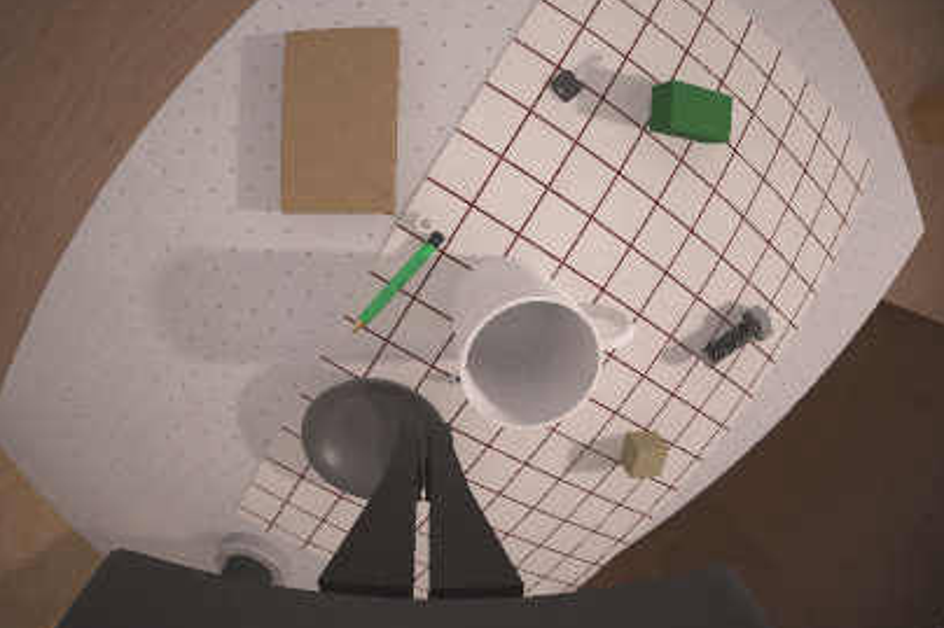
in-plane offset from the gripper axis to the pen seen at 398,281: 2 centimetres to the left and 1 centimetre up
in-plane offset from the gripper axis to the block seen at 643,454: 19 centimetres to the right and 15 centimetres down
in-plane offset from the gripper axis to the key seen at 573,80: 11 centimetres to the right and 16 centimetres up
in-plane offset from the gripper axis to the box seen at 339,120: 6 centimetres to the left and 13 centimetres up
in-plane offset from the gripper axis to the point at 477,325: 3 centimetres to the right and 1 centimetre up
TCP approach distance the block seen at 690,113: 17 centimetres
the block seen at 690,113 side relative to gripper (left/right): Right
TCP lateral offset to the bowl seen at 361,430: 6 centimetres to the left
